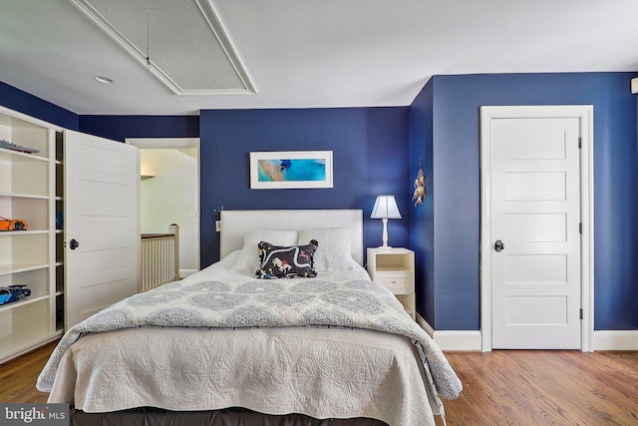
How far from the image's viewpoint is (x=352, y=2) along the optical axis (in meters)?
1.77

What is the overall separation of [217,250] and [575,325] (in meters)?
3.56

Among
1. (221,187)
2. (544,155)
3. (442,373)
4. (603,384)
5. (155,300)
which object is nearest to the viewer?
(442,373)

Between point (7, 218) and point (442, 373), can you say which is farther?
point (7, 218)

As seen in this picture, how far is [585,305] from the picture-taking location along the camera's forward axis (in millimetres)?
2598

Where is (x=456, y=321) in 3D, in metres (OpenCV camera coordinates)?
(1.20, 0.95, 2.65)

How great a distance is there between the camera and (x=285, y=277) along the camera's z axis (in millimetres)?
2439

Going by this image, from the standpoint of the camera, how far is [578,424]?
5.55 ft

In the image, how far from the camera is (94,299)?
3.12 metres

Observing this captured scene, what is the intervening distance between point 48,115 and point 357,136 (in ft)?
11.1

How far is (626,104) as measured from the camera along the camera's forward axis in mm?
2646

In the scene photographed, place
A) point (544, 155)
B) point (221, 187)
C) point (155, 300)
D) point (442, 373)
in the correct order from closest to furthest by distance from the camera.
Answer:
1. point (442, 373)
2. point (155, 300)
3. point (544, 155)
4. point (221, 187)

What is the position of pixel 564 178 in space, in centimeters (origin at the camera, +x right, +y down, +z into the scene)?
(213, -30, 262)

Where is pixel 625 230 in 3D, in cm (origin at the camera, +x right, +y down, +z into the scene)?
(266, 16, 262)

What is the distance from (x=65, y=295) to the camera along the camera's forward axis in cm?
287

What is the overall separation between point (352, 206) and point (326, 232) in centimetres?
61

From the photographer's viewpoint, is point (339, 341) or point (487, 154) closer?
point (339, 341)

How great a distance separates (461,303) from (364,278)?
96 cm

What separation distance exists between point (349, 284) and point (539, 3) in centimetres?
206

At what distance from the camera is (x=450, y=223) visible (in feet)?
8.77

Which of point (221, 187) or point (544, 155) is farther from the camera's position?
point (221, 187)

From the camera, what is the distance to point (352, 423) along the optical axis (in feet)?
4.39

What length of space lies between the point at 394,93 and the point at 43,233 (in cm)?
360
